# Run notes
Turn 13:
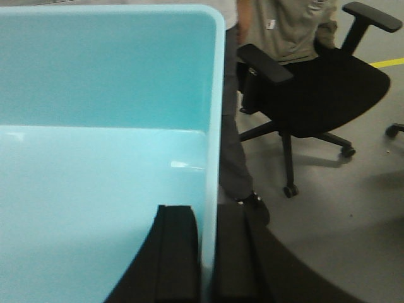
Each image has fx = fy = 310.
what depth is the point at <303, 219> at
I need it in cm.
130.5 cm
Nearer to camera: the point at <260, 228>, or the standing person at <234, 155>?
the point at <260, 228>
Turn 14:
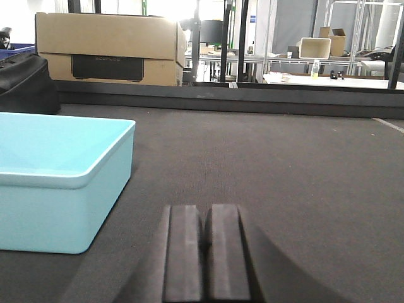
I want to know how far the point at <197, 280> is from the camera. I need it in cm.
7.5 cm
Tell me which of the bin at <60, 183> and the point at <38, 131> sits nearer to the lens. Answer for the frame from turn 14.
the bin at <60, 183>
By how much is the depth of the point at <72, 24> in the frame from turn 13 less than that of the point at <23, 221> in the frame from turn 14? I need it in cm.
16.2 cm
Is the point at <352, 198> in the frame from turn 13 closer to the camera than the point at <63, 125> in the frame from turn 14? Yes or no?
no
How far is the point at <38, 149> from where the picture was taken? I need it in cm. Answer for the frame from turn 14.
54.9 cm
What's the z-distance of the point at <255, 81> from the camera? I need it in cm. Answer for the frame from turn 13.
103.3 cm
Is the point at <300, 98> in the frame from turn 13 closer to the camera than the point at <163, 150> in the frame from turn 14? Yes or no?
no
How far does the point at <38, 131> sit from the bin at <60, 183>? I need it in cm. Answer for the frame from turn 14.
27.2 cm
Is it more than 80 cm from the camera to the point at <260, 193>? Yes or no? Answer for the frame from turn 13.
yes
